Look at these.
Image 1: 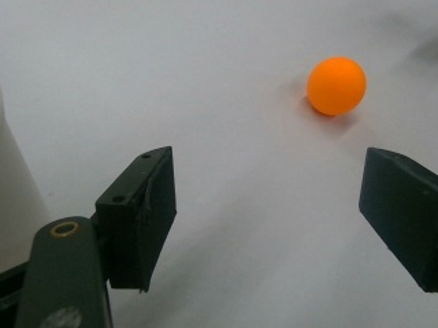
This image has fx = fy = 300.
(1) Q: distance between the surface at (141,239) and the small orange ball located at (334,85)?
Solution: 16.9 cm or so.
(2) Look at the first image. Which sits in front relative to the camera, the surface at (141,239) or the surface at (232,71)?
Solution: The surface at (141,239), I think.
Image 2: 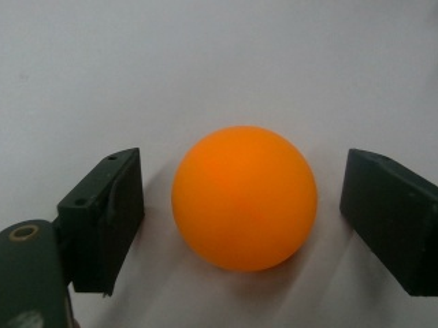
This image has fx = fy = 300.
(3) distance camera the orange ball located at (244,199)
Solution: About 6.9 cm.
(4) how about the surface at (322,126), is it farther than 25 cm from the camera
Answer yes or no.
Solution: no
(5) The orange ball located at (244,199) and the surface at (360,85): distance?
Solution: Looks like 9.8 cm.
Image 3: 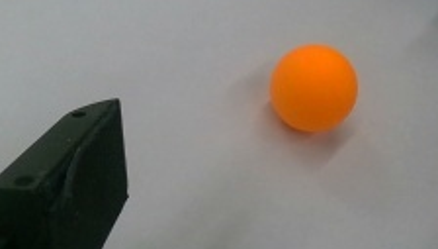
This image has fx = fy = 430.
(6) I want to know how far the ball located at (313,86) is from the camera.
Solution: It's 18.0 cm away.
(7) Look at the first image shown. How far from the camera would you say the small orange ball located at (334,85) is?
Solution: The depth is 19.3 cm.
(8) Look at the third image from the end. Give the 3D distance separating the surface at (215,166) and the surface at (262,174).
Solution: Looks like 2.8 cm.
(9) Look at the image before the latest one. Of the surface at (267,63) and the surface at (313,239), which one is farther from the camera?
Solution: Probably the surface at (267,63).
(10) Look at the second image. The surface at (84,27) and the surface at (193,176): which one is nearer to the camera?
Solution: The closer one is the surface at (193,176).
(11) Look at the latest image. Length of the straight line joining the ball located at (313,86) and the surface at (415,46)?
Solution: About 12.8 cm apart.
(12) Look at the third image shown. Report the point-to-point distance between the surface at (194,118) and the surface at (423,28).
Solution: Approximately 18.3 cm.
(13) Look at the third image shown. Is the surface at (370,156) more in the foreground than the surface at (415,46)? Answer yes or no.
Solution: yes
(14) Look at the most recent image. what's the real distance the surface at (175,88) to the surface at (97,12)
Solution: I'd say 6.7 cm.
